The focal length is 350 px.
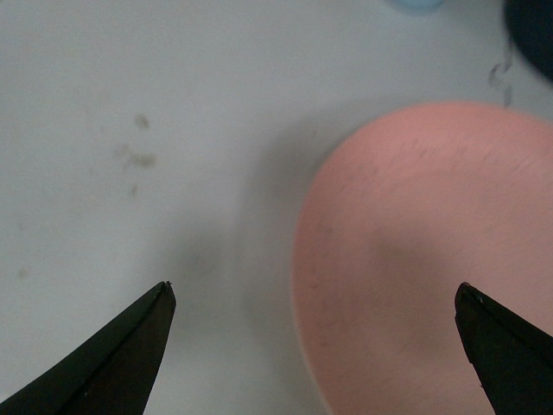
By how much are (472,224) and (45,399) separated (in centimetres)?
23.4

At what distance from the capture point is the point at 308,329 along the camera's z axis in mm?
173

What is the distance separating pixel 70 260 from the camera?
19.9cm

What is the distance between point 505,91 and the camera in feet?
0.896

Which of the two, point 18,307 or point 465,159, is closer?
point 18,307

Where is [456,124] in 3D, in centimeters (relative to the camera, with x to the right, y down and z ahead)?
(11.8, -5.8, 22.4)

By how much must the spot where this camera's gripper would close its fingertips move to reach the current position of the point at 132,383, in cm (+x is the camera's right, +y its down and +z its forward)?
(-4.2, 1.8, -2.3)

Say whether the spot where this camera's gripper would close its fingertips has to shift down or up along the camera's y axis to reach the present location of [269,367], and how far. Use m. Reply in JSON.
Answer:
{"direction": "down", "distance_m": 0.061}

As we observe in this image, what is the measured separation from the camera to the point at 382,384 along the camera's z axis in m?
0.177

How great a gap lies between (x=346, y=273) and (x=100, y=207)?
155mm

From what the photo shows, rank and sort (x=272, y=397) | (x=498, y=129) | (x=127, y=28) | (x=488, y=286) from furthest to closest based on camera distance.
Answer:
(x=127, y=28) → (x=498, y=129) → (x=488, y=286) → (x=272, y=397)

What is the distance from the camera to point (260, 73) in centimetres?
26.4

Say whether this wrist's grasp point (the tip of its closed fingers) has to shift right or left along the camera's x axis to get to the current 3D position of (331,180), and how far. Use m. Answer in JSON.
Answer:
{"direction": "right", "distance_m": 0.024}

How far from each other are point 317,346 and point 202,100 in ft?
0.602

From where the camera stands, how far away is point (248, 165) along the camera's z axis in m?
0.232

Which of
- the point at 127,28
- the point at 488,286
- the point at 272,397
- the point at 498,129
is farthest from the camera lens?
the point at 127,28

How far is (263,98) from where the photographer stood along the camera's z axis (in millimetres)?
255

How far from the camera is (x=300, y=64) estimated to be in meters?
0.271

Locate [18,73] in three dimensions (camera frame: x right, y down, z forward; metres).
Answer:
(-0.188, -0.101, 0.250)

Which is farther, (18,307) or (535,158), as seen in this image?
(535,158)

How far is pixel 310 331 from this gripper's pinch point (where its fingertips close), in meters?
0.082

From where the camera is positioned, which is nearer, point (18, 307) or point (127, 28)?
point (18, 307)

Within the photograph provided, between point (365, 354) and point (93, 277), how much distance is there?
15.7 centimetres

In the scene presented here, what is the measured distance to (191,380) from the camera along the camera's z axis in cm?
17.9

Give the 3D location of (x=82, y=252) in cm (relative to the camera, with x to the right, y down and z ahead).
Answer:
(-11.4, 2.3, 20.1)

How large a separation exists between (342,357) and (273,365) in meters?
0.037

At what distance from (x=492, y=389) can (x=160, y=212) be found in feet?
0.610
